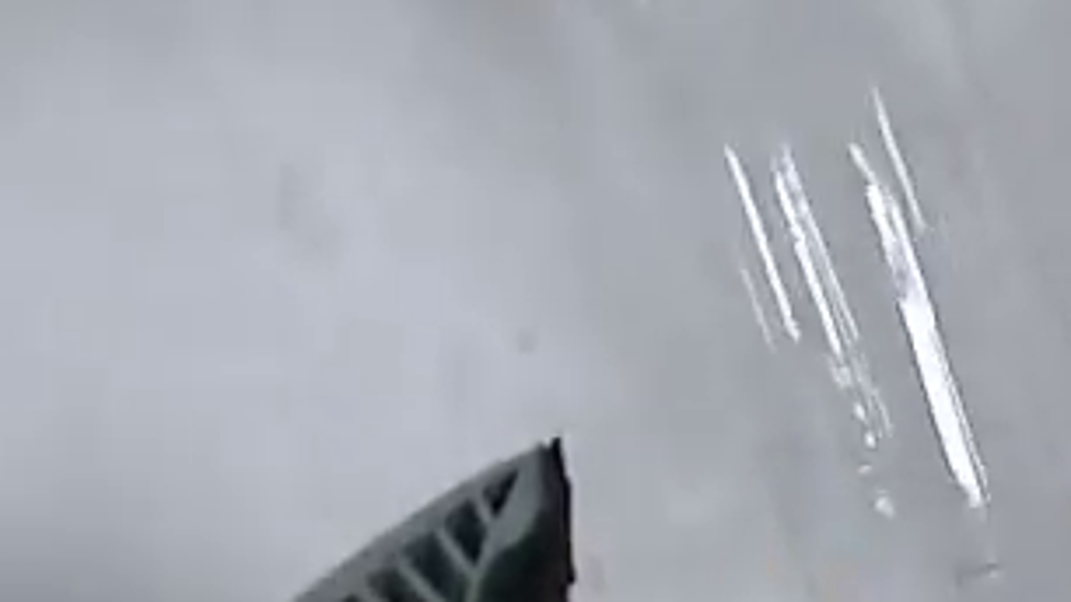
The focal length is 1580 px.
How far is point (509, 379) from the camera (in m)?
0.206
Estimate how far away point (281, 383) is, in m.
0.205
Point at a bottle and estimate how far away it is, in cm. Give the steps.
Position in the image: (813, 159)
Edge pixels: (623, 215), (934, 72)
Size in the image = √((934 - 623)² + (215 - 72)²) = 342 px
Actual size ≈ 4.3 cm
Depth = focal length · actual size / size in the image = 1580 · 4.3 / 342 = 19.9 cm
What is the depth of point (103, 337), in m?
0.203
